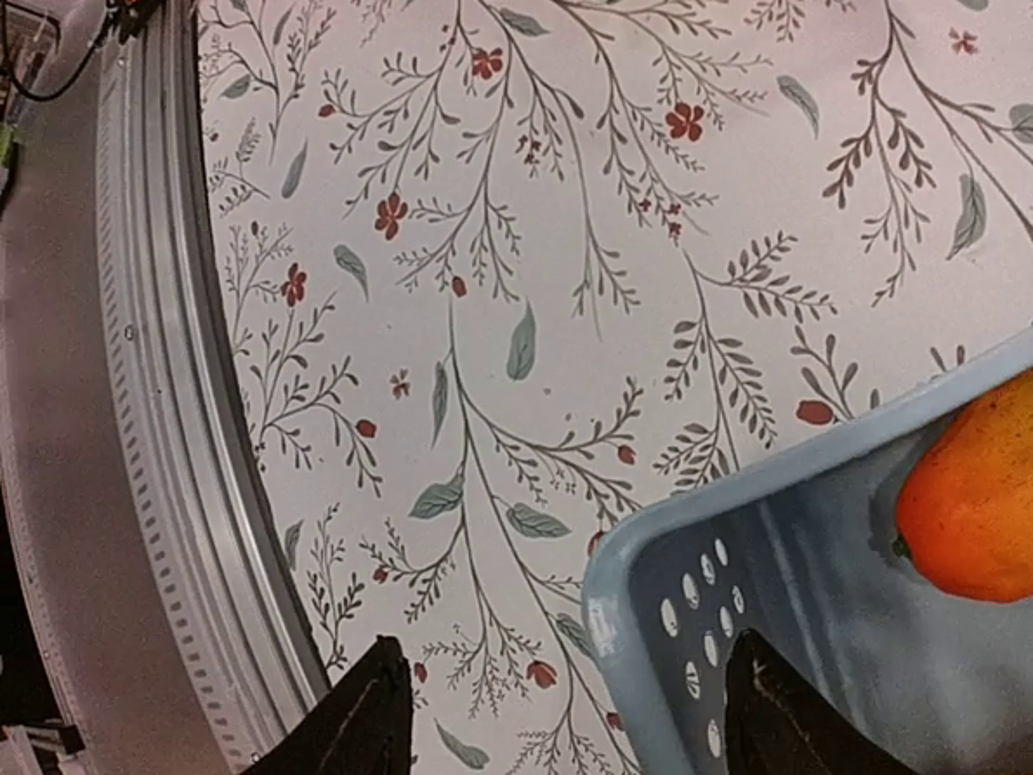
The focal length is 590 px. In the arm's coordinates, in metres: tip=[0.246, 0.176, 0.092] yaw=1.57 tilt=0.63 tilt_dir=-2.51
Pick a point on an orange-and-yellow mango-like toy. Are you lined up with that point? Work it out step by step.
Orange-and-yellow mango-like toy: at (1018, 485)
Spot straight below the gripper: (582, 645)
Gap right in the image ≈ 0.085 m
Gap up in the image ≈ 0.024 m
Image right, in the arm's axes = (cos(yaw), sin(yaw)) = (cos(1.57), sin(1.57)) = (0.001, 1.000)
Image up, in the arm's axes = (-sin(yaw), cos(yaw)) = (-1.000, 0.001)
Move = gap right · image right + gap up · image up = 0.085 · (0.001, 1.000) + 0.024 · (-1.000, 0.001) = (-0.024, 0.085) m
Target = tip + move = (0.246, 0.176) + (-0.024, 0.085) = (0.222, 0.261) m
Distance to move = √((-0.024)² + 0.085²) = 0.088 m
Lined up (within 0.02 m)? 0.088 ≥ 0.02, so no
